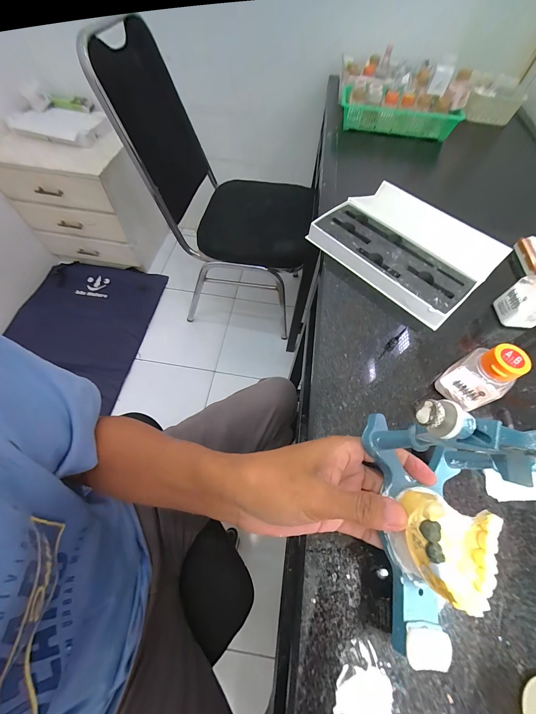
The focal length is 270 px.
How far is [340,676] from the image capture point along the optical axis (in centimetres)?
18.2

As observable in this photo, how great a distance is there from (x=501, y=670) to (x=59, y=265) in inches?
69.46

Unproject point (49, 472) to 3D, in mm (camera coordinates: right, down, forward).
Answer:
(-199, 106, 245)

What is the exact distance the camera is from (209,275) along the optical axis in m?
0.971

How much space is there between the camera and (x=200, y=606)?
454mm

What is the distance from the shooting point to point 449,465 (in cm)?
22.2

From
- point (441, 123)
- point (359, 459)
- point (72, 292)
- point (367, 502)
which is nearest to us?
point (367, 502)

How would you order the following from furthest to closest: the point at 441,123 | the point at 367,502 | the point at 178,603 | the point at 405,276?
the point at 441,123 > the point at 178,603 > the point at 405,276 > the point at 367,502

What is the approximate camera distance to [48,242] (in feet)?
4.055

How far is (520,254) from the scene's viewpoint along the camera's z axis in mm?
384

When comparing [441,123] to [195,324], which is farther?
[195,324]

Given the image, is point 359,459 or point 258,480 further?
point 359,459

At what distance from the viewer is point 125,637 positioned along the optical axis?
0.323m

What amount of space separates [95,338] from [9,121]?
92.1cm

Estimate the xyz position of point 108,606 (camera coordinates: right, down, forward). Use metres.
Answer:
(-0.183, 0.287, 0.309)

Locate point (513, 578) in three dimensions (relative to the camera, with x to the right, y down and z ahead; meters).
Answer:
(0.194, 0.175, 0.212)

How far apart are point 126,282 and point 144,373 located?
0.495m

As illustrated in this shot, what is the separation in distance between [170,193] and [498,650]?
128.8 cm

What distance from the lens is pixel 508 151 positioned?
35.64 inches

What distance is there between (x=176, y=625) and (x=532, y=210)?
1.607 meters

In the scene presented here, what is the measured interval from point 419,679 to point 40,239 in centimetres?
171.4

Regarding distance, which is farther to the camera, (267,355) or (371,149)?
(267,355)

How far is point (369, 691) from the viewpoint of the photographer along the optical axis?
7.04 inches
